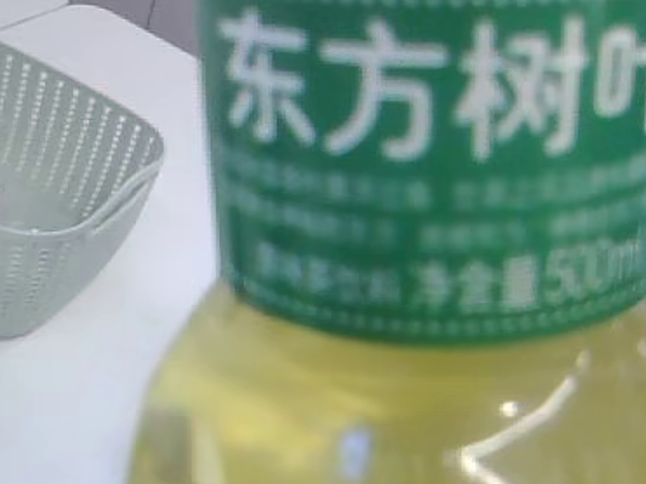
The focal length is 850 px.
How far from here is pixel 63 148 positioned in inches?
22.96

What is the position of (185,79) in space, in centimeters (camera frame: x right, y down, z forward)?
(-12.4, -14.9, 80.5)

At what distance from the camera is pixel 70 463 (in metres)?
0.46

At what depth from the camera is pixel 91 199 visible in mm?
583

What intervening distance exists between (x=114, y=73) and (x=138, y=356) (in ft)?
1.08

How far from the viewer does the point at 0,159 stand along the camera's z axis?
59.4 centimetres

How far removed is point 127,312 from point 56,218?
8.9 centimetres

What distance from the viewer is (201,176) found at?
0.69 m

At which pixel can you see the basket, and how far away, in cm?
[16,121], 58.6 cm

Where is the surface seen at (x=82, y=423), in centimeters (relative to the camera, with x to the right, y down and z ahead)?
(-12.7, 9.7, 47.6)

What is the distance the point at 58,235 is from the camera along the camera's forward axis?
17.69 inches

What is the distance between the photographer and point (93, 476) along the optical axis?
454mm

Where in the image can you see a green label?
[450,87]

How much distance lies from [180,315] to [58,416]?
0.365ft

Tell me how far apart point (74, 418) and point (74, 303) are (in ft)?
0.29

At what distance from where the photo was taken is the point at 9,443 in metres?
0.45
